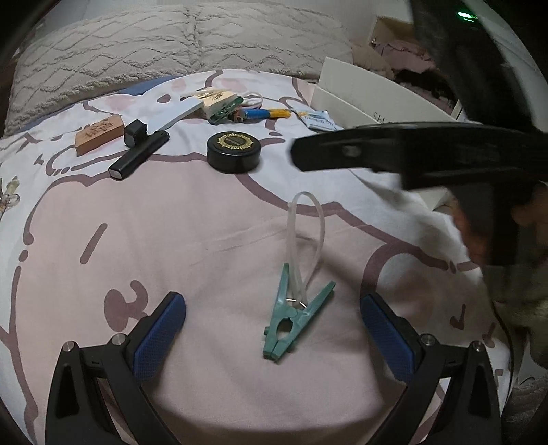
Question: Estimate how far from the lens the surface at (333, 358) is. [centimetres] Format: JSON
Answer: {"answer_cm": 9.1}

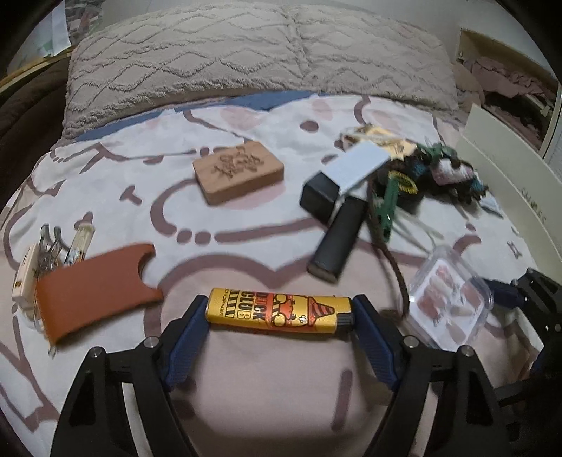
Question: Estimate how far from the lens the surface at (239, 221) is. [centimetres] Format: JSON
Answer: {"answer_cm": 16.0}

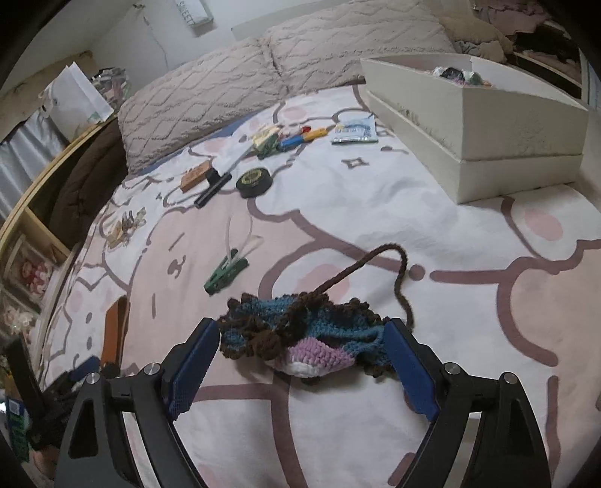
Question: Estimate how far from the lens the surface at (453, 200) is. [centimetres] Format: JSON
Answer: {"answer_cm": 18.8}

